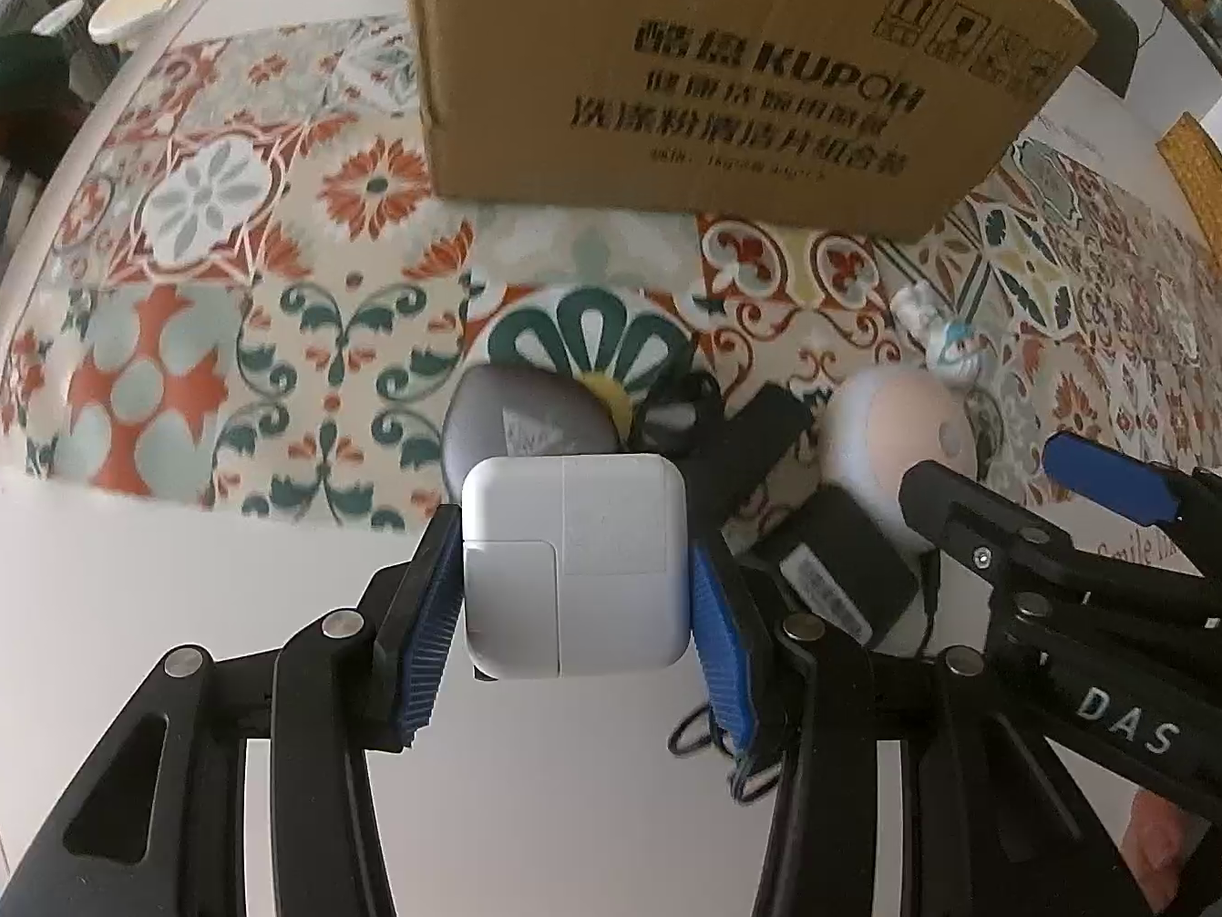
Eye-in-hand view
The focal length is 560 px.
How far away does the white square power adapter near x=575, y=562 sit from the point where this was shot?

9.5 cm.

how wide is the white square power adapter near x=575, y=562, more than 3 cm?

Yes.

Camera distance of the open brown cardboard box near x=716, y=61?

14.6 cm.

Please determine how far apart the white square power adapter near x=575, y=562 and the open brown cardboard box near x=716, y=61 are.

14.5 cm.

